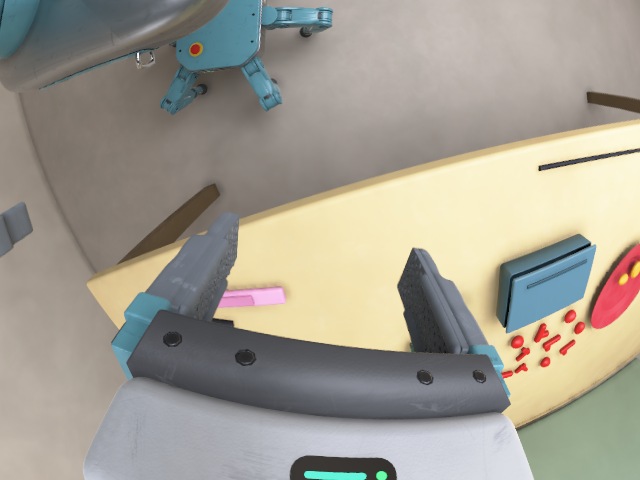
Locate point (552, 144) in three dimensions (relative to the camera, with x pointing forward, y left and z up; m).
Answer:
(0.333, -0.384, 0.158)

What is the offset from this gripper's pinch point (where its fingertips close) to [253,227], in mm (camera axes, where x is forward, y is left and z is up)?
(263, 102, 26)

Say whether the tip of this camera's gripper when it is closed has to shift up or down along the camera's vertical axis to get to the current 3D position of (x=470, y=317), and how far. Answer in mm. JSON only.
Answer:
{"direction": "down", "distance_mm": 25}

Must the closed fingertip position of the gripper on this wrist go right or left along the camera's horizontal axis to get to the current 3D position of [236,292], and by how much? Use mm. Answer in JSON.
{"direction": "left", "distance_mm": 145}

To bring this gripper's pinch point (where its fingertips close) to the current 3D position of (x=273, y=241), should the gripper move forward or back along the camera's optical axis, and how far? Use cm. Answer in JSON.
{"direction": "forward", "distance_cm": 27.3}

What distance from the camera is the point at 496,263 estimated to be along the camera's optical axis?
43.8 cm

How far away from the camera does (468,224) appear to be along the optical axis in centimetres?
40.5

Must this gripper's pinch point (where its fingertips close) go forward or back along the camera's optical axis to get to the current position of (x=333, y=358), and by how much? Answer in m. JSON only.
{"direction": "back", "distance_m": 0.091}

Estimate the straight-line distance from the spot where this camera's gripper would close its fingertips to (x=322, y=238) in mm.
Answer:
269

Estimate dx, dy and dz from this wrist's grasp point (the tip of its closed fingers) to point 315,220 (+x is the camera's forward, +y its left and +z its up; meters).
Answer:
(0.255, 0.008, 0.035)

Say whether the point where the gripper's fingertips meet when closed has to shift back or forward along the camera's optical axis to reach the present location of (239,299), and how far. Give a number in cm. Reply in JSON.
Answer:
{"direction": "forward", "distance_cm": 30.4}

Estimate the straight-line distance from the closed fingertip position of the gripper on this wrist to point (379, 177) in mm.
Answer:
288

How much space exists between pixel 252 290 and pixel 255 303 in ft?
0.084

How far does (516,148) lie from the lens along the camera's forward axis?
0.349 metres

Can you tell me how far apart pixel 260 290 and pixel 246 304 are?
0.038 m

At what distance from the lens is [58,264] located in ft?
3.735

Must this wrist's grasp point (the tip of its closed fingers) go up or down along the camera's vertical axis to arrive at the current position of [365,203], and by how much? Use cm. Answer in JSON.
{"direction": "up", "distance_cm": 5.9}

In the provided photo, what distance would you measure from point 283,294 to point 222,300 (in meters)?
0.110

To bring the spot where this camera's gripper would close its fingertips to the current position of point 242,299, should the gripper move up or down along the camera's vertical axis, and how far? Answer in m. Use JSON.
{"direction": "down", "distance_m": 0.094}

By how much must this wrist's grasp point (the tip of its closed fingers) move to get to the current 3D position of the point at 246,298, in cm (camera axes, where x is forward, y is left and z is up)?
(30.3, 12.6, -9.2)
